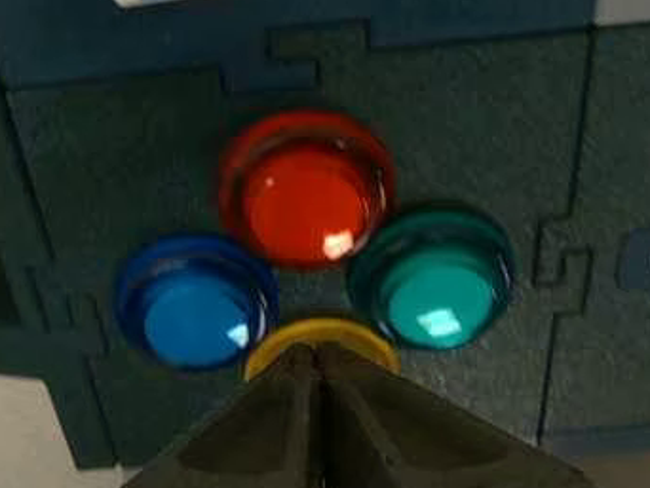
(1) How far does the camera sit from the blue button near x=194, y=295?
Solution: 15.7 cm
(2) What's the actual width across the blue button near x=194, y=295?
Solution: 3.1 cm
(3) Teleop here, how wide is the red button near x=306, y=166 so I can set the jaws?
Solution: 3.1 cm
